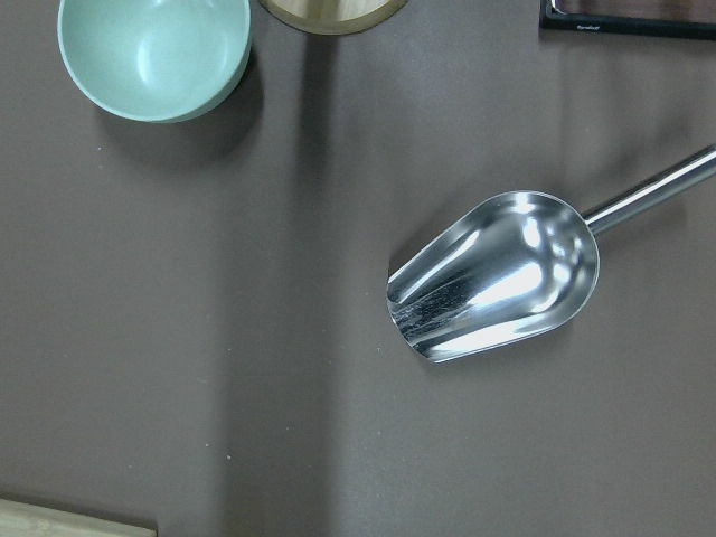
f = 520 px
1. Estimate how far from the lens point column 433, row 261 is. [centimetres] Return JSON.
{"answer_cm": 36.9}
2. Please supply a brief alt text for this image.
Metal scoop and mint-green bowl on dark surface
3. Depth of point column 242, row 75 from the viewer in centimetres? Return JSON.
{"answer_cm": 37.6}
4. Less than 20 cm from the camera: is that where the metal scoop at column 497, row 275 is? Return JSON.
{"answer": false}
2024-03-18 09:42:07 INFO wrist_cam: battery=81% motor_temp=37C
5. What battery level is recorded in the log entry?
81%
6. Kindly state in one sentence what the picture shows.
The picture shows a shiny metal scoop and a pale green bowl on a dark surface, with several other objects partly visible at the edges.
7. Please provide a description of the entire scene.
A shiny metal scoop lies on a dark grey-brown surface, with its handle extending past the right edge of the view. A pale mint-green bowl sits at the upper left, beside a round, light wood-coloured object that is cut off by the top edge. Part of a black-edged object is visible at the upper right, and the edge of a pale, light-coloured object appears at the lower left.
